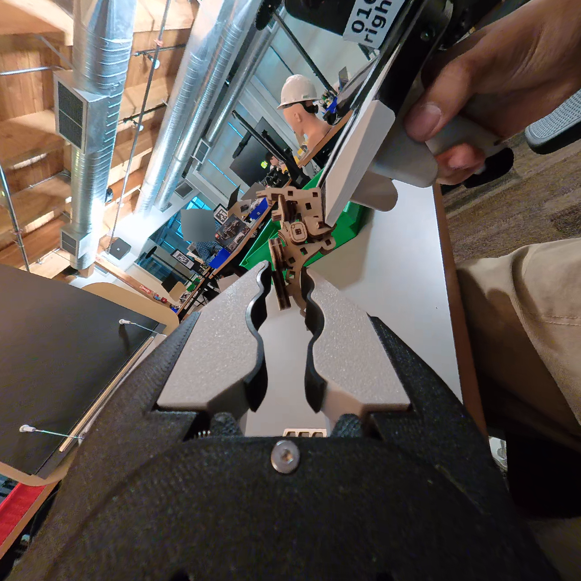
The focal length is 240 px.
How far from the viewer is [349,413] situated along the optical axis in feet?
0.218

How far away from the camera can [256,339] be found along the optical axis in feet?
0.274

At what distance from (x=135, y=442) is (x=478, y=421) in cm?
18.7

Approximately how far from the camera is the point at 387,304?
270 millimetres

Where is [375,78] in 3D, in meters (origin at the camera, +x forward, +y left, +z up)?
(0.160, -0.056, 0.139)

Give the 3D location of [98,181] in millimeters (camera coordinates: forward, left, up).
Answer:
(3451, 2723, 1549)

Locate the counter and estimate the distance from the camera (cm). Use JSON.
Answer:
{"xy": [393, 283], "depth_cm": 28.6}

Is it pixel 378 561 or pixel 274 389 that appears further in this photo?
pixel 274 389

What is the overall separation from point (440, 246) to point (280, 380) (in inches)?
10.12

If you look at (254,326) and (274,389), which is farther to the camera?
(274,389)

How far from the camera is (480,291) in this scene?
252 mm

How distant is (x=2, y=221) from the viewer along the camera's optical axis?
338.3 cm

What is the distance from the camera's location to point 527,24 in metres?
0.135

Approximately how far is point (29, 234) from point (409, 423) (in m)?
6.384

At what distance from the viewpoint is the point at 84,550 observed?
0.128 ft

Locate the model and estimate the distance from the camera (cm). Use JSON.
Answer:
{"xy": [295, 239], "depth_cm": 13.5}

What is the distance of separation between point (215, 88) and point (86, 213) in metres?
3.420

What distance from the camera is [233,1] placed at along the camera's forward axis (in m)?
3.571

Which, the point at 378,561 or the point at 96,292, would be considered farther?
the point at 96,292
